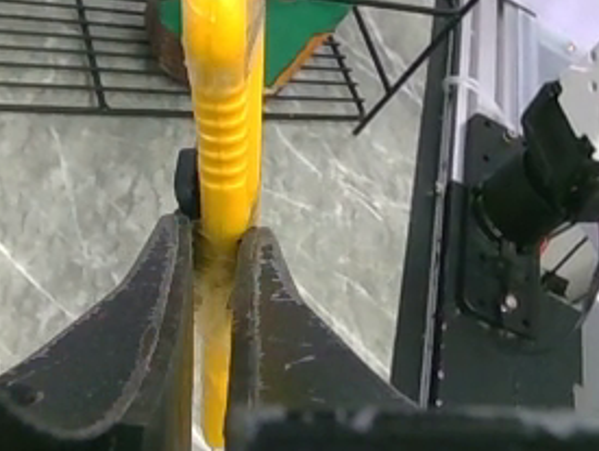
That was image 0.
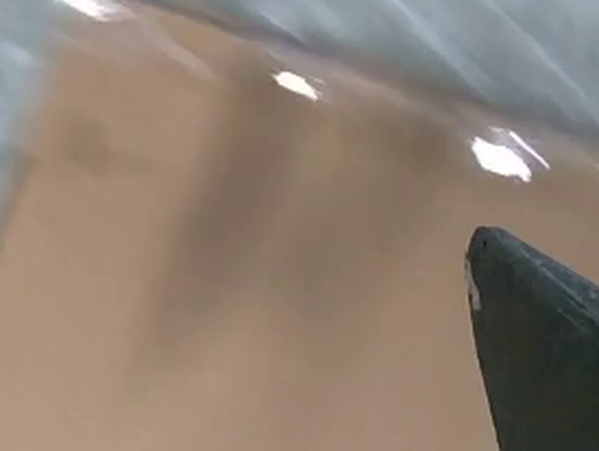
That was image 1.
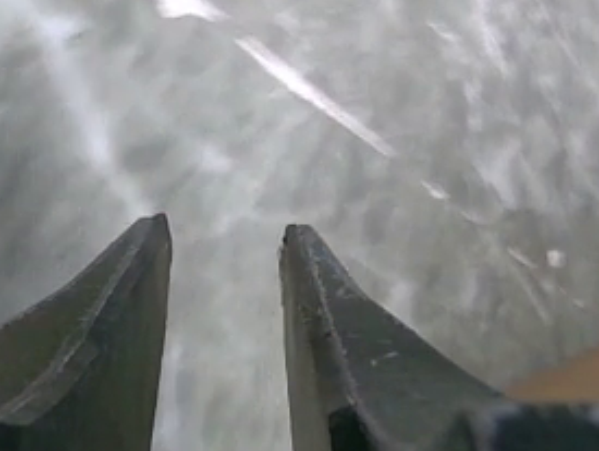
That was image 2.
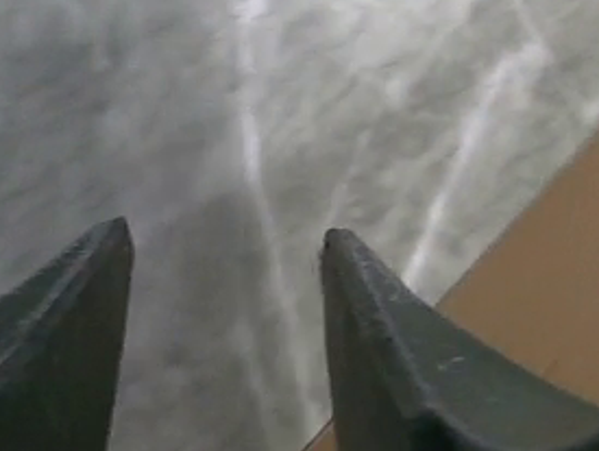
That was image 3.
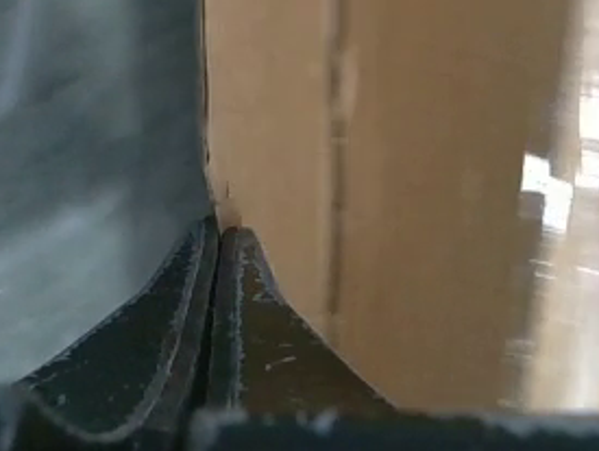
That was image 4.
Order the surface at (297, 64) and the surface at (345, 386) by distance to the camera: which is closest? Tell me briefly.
The surface at (345, 386).
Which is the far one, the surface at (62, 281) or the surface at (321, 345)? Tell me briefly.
The surface at (62, 281), by depth.
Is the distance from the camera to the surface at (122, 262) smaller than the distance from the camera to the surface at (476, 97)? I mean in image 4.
No.
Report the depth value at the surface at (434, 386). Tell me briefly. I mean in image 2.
The surface at (434, 386) sits about 0.082 meters away.
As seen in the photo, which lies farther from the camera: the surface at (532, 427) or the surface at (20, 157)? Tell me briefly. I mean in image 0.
The surface at (20, 157) lies farther out.
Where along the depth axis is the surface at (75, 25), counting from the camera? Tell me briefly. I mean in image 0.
It's roughly 0.576 meters from the lens.
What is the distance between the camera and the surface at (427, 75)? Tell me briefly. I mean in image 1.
It's roughly 0.346 meters from the lens.
